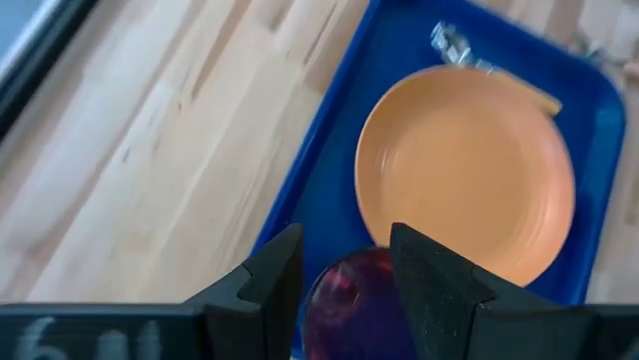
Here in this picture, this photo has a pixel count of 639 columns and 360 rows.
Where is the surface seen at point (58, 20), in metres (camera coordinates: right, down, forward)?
(-0.269, -0.166, 0.327)

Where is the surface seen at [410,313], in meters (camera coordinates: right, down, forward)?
(0.025, 0.036, 0.089)

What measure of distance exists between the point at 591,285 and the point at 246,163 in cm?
43.6

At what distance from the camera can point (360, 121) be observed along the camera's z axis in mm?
375

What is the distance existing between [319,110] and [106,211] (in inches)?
9.51

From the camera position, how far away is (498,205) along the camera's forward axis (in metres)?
0.379

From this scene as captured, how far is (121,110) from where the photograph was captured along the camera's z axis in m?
0.337

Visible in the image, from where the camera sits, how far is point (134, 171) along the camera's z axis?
330 mm

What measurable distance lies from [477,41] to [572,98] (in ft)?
0.489

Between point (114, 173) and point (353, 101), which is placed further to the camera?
point (353, 101)

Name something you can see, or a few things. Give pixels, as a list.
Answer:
- cup (354, 305)

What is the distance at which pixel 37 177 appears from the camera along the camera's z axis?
31.5 centimetres

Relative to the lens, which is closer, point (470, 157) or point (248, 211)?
point (248, 211)

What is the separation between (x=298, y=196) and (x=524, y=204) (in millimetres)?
268

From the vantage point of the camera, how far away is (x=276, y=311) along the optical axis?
0.066 meters

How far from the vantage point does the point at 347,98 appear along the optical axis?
37.7 centimetres

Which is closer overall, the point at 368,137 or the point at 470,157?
the point at 368,137

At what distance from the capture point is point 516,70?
419 millimetres
